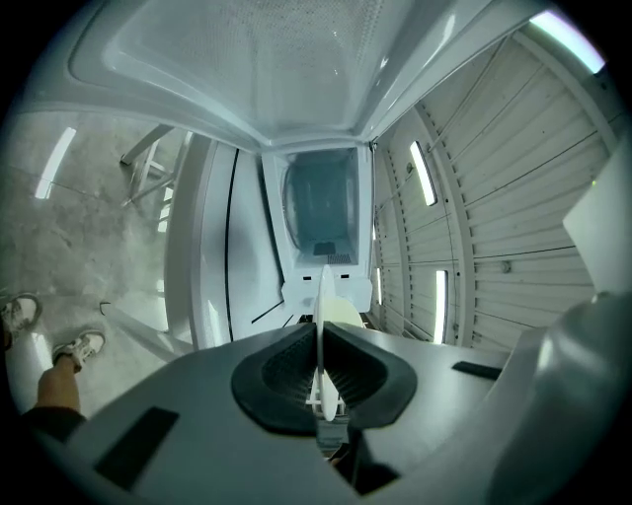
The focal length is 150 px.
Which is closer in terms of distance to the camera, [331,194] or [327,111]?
[327,111]

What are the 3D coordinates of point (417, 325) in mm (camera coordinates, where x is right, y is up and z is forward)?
(2354, -1769, 2925)

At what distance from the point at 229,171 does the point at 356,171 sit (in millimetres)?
255

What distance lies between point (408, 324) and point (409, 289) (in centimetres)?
90.4

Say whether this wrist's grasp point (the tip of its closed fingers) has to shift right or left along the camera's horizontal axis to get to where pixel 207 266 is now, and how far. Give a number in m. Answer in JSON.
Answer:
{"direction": "left", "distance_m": 0.153}

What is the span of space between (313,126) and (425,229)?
130.72 inches

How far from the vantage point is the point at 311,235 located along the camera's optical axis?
59.4 centimetres

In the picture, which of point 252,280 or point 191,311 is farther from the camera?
point 252,280

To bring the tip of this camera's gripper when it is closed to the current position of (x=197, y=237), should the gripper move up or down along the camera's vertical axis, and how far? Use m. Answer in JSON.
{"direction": "up", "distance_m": 0.072}

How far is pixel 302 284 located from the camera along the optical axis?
0.403m

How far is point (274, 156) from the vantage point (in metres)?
0.283

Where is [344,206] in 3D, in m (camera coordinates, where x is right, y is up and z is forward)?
(0.103, 0.171, 0.555)

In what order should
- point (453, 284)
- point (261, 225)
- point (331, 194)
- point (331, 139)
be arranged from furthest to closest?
1. point (453, 284)
2. point (331, 194)
3. point (261, 225)
4. point (331, 139)

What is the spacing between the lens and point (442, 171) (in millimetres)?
1666

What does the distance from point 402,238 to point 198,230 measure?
411.2cm

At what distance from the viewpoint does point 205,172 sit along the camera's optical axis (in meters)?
0.172

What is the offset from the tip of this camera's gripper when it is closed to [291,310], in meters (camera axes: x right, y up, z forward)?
(-0.082, -0.118, 0.304)

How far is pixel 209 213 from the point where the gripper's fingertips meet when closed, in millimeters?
201

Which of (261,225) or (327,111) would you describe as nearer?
(327,111)

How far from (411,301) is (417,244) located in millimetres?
1466

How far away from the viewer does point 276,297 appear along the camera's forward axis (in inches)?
15.94

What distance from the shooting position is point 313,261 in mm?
424

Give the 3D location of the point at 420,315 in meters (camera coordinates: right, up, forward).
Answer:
(2.354, -1.469, 2.876)

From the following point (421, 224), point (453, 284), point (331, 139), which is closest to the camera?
point (331, 139)

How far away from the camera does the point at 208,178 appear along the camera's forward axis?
0.172 meters

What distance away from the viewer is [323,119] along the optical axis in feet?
0.597

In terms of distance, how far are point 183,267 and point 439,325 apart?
2739mm
